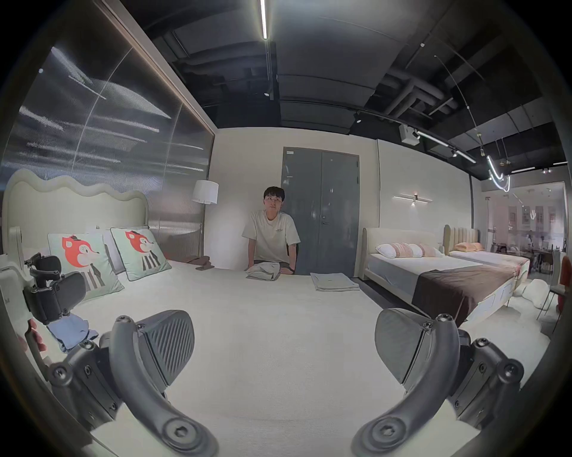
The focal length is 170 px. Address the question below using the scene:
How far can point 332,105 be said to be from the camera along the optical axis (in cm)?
204.2

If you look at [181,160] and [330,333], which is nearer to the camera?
[330,333]

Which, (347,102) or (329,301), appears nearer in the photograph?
(329,301)

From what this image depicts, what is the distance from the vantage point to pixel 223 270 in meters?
1.27

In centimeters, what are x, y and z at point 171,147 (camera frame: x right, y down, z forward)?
(-147.3, -105.4, 168.1)

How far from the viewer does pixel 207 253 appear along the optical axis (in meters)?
2.79

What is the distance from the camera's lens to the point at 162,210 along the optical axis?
171.0cm

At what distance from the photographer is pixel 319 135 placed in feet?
9.30

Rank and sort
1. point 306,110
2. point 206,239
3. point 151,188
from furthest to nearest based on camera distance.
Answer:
point 206,239
point 306,110
point 151,188

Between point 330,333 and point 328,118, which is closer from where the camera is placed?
point 330,333

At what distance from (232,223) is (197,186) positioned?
0.94m

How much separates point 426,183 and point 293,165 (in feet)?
9.84

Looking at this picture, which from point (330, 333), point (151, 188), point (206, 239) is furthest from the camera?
point (206, 239)

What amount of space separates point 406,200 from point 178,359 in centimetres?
379.4

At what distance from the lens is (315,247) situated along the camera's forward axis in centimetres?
288.4

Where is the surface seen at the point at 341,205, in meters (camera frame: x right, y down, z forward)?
(0.987, -0.426, 2.876)

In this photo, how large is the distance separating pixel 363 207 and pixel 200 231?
2926 mm

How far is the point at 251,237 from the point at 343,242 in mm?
1857

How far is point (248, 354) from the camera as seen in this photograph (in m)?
0.41

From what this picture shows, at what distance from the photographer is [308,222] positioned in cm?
287.1

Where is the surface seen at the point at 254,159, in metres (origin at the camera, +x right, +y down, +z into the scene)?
(-0.557, -1.261, 2.830)

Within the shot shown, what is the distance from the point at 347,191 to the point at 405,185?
1.35 meters

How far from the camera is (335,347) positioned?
0.47 metres
